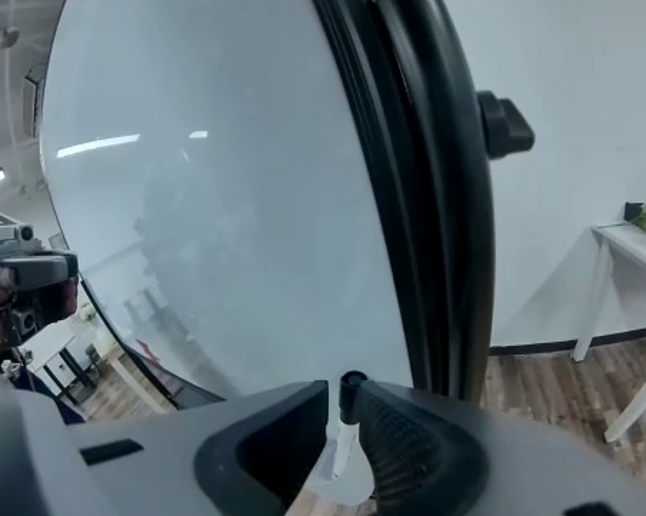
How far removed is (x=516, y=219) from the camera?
694 millimetres

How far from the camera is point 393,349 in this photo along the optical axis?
117mm

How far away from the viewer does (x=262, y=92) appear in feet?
0.290

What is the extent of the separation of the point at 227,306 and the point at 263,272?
6.3 cm

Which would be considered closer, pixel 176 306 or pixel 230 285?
pixel 230 285

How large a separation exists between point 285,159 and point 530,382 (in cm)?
144.8

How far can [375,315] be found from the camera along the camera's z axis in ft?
0.371

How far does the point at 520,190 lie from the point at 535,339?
818 millimetres

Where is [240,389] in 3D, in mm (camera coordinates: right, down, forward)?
(-115, 175, 253)

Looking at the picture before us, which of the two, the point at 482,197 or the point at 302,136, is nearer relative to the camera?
the point at 482,197

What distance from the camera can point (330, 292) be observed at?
11.9cm

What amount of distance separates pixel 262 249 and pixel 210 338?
15.4 cm

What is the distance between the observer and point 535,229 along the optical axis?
0.666 metres

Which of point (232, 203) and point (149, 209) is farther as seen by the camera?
point (149, 209)

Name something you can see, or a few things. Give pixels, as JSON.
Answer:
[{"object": "marker", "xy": [342, 436]}]

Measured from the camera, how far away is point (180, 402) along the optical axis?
14.69 inches

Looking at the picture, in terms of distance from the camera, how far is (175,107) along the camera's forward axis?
0.366ft

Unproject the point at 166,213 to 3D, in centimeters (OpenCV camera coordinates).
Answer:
(-12.7, -3.8, 15.6)
